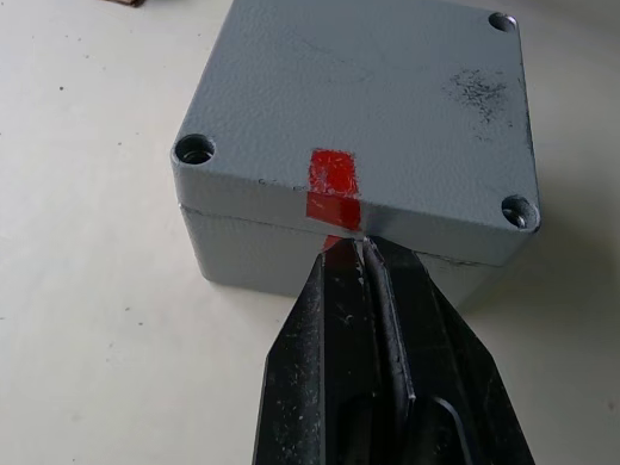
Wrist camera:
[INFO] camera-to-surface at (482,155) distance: 10.1 centimetres.
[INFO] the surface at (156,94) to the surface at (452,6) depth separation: 4.8 centimetres.
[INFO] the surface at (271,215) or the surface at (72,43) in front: The surface at (271,215).
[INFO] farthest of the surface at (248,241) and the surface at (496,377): The surface at (248,241).
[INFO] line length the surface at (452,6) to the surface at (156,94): 10.9 centimetres.
